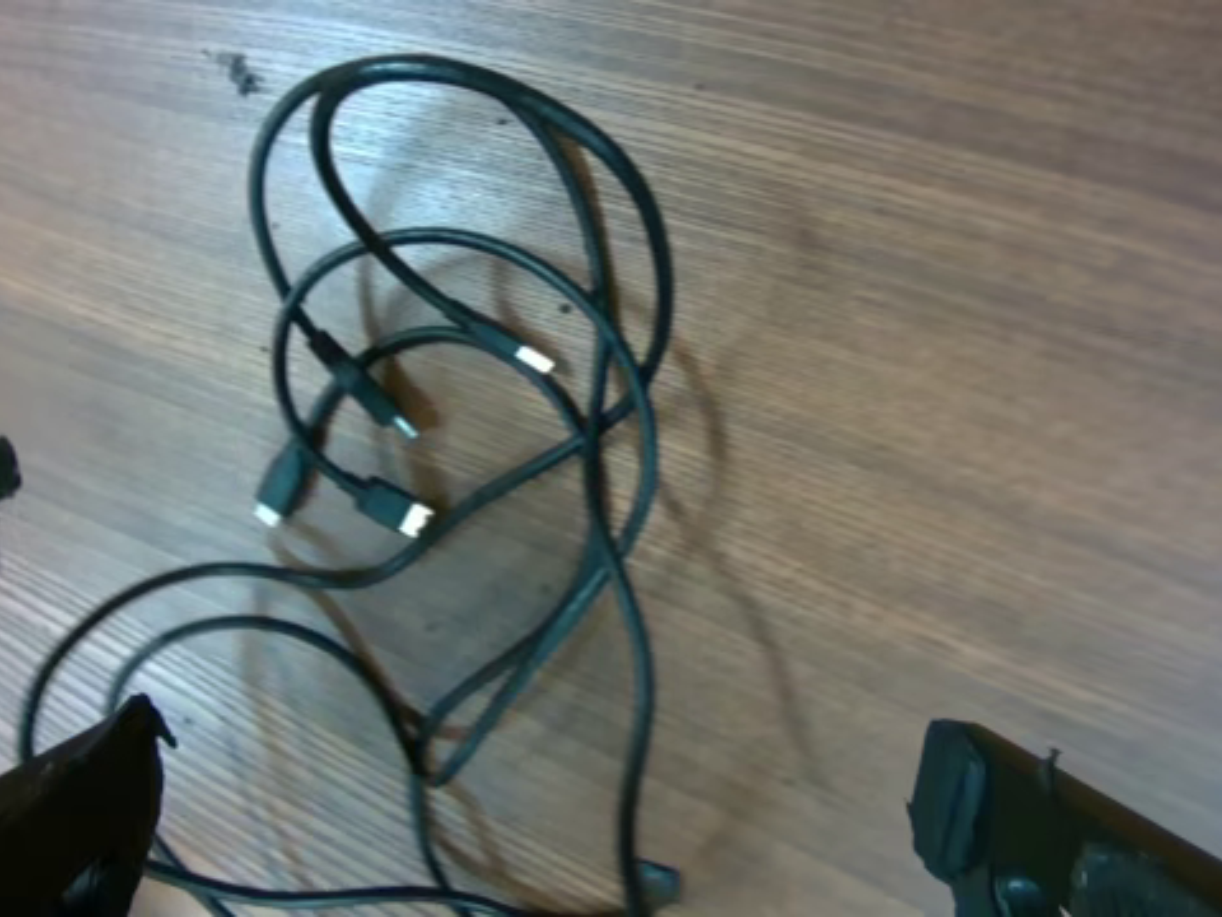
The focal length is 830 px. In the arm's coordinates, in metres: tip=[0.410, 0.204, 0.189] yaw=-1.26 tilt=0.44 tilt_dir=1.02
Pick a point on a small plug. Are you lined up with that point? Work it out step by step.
Small plug: at (385, 500)
Going straight down, the gripper lands at: (721, 505)
Error right in the picture ≈ -0.125 m
Error up in the picture ≈ -0.004 m
Picture right, in the arm's axes = (cos(yaw), sin(yaw)) = (cos(-1.26), sin(-1.26)) = (0.306, -0.952)
Picture up, in the arm's axes = (-sin(yaw), cos(yaw)) = (0.952, 0.306)
Move = error right · picture right + error up · picture up = -0.125 · (0.306, -0.952) + (-0.004) · (0.952, 0.306) = (-0.042, 0.118) m
New position = tip + move = (0.410, 0.204) + (-0.042, 0.118) = (0.368, 0.322) m
Distance to move = √((-0.042)² + 0.118²) = 0.125 m
Lined up (within 0.02 m)? 0.125 ≥ 0.02, so no
